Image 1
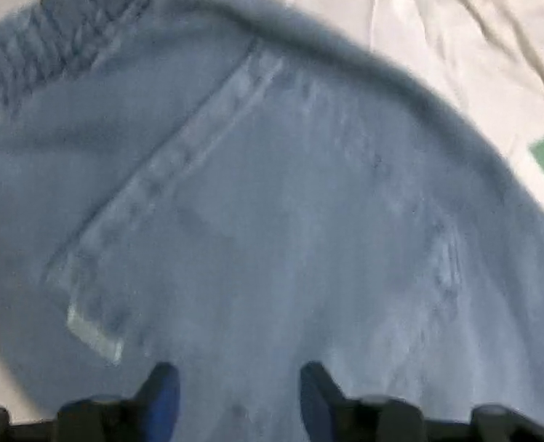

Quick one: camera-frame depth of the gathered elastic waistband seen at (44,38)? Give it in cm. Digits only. 23.2
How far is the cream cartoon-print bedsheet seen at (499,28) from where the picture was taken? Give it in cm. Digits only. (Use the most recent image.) 38.0
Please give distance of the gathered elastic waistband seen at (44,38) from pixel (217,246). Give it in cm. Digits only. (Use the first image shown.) 13.0
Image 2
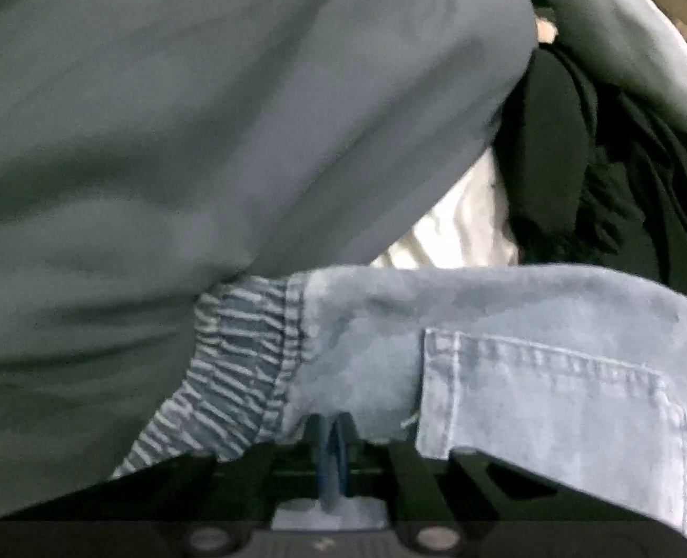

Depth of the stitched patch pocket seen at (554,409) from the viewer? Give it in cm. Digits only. 14.2
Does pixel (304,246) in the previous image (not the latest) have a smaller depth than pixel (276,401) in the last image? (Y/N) N.
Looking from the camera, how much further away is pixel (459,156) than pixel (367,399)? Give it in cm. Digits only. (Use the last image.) 5.7
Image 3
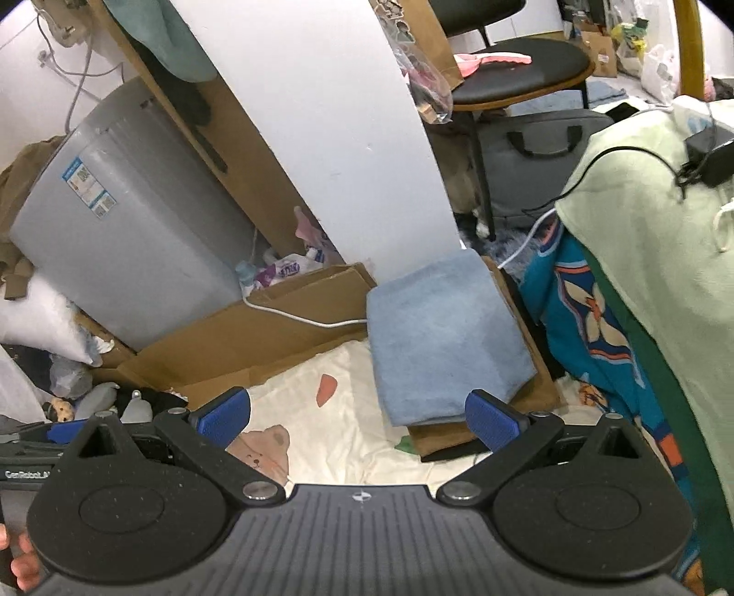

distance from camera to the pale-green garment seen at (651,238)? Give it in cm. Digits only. 23.6
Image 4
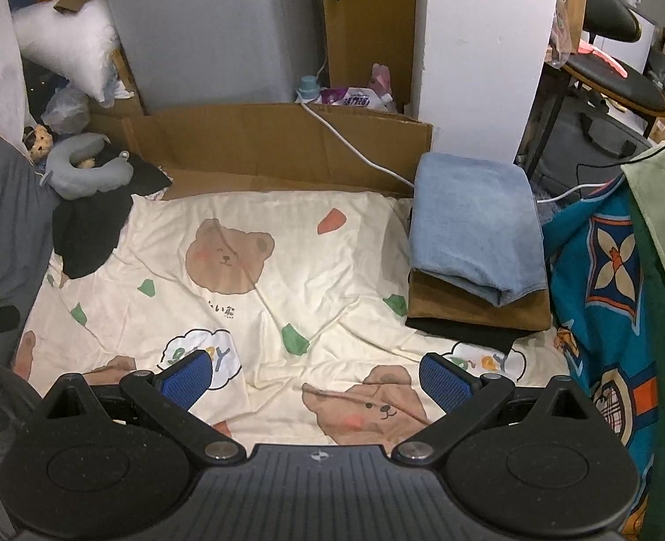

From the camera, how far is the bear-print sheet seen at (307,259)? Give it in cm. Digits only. 69.4
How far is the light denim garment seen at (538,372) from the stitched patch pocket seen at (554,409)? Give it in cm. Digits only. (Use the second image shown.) 1.8
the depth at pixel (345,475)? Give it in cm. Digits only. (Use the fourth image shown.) 5.2
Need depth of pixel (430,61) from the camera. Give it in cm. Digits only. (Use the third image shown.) 47.7
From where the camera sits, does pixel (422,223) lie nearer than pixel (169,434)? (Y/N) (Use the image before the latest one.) N.
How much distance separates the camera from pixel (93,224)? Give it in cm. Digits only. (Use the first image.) 22.5
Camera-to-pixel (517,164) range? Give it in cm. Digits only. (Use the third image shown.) 70.9
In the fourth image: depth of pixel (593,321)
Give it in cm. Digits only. 45.6
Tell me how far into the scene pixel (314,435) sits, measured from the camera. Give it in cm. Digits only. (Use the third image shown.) 73.4
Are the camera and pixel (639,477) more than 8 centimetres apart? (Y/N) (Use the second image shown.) Y.
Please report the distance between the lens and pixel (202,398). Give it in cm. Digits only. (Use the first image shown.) 22.0
